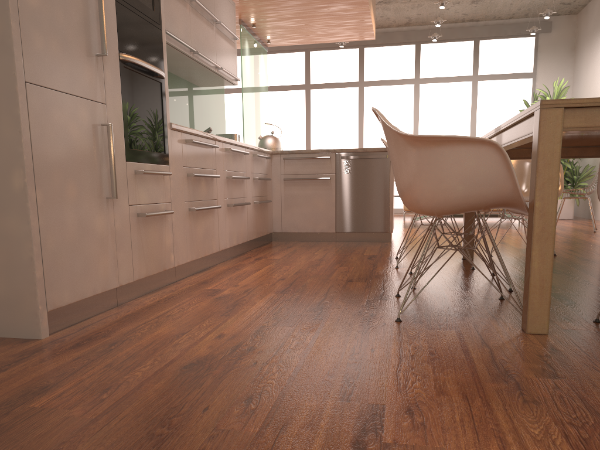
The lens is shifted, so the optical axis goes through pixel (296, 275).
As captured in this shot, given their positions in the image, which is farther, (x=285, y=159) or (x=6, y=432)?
(x=285, y=159)

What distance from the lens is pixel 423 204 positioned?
204 cm

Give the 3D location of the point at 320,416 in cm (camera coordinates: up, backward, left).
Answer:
(-33, -122, -6)

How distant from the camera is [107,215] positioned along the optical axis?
2.28 m

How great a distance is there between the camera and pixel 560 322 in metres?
2.02

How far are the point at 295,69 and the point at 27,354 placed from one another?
9.25m

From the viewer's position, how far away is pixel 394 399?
4.28ft

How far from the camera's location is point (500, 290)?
242 cm

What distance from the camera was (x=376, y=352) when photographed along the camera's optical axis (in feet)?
5.52

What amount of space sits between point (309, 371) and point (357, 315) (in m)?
0.70

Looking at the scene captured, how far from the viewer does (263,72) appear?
754 centimetres

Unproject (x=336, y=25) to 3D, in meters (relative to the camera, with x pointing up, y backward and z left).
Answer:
(3.26, -6.75, -0.52)

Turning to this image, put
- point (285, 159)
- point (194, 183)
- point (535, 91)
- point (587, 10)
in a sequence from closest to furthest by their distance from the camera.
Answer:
1. point (194, 183)
2. point (285, 159)
3. point (587, 10)
4. point (535, 91)

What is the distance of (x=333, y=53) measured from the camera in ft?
31.9

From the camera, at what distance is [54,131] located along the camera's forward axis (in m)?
1.92

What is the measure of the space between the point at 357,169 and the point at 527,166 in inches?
59.0

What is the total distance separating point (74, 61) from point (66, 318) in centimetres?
101

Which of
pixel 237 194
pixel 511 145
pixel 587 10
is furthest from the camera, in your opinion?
pixel 587 10

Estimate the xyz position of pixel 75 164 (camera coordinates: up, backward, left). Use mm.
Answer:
(436, -2045, 873)

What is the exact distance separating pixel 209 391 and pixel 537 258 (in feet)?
4.01

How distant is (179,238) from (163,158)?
1.55 feet

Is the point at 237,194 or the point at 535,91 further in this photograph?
the point at 535,91

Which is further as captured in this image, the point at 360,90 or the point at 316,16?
the point at 360,90
